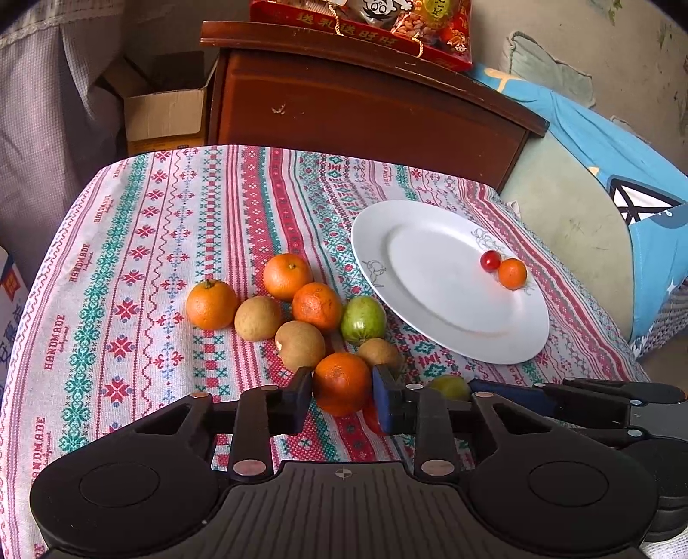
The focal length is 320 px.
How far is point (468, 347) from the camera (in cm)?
21.2
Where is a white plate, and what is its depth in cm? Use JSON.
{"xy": [419, 253], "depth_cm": 28.8}
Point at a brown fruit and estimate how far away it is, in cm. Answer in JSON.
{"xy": [299, 342], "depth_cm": 16.9}
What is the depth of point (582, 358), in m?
0.257
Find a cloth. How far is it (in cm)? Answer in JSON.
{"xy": [108, 348], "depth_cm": 15.0}
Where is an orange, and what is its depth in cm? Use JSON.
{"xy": [342, 381], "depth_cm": 14.6}
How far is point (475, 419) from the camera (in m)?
0.087
